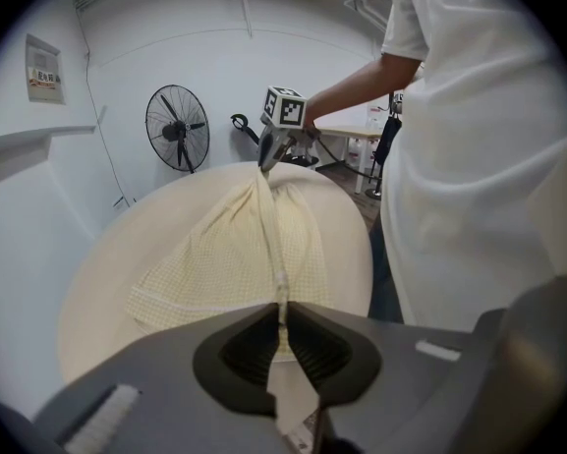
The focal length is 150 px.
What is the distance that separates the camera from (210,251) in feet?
0.804

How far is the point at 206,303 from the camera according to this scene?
0.169m

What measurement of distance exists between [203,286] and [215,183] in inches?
17.89

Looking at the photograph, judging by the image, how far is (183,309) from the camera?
16.1cm

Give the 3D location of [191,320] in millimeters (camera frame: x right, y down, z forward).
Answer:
(-118, 120, 150)

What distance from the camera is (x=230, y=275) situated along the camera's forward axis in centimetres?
20.2

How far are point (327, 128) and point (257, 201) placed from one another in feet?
7.213

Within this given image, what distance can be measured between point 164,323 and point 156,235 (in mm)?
262

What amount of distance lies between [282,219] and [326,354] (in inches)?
9.44

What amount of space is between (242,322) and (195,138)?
5.494 ft

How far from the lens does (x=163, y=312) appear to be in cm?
15.3

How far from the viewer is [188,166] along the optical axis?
3.992 ft

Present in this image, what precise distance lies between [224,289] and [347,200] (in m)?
0.311

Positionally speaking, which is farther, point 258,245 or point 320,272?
point 258,245

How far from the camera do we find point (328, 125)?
2159mm

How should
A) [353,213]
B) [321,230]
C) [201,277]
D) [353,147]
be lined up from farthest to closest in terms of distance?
1. [353,147]
2. [353,213]
3. [321,230]
4. [201,277]

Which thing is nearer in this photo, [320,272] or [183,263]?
[320,272]

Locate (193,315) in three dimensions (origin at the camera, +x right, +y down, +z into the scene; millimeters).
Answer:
(-117, 115, 154)

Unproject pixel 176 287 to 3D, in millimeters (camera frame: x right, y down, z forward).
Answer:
(-164, 92, 186)

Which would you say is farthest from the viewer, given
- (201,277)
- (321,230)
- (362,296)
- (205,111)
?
(205,111)

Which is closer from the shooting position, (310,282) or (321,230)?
(310,282)

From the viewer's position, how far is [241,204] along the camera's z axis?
1.103 feet

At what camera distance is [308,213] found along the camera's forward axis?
295 mm
